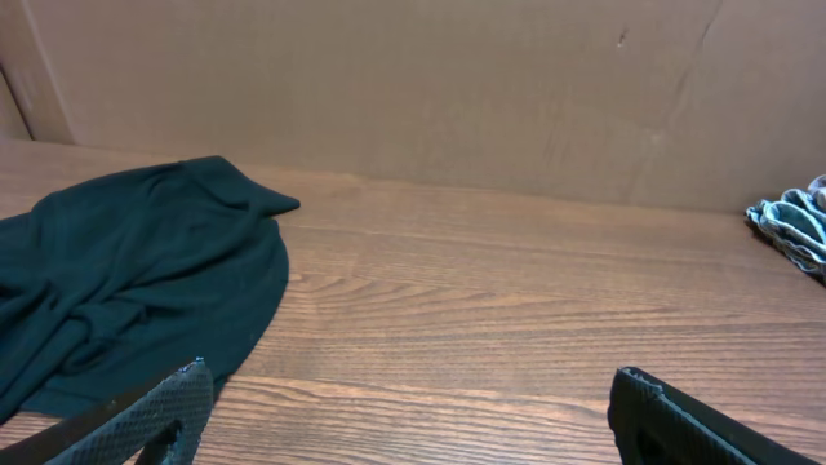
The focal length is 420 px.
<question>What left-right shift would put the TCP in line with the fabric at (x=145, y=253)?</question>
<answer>left 24.2 cm</answer>
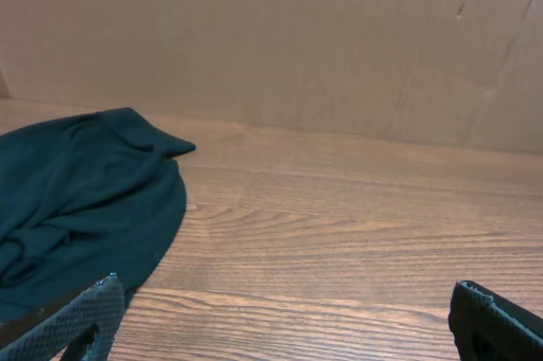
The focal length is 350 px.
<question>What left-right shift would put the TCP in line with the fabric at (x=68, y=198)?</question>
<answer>left 23.0 cm</answer>
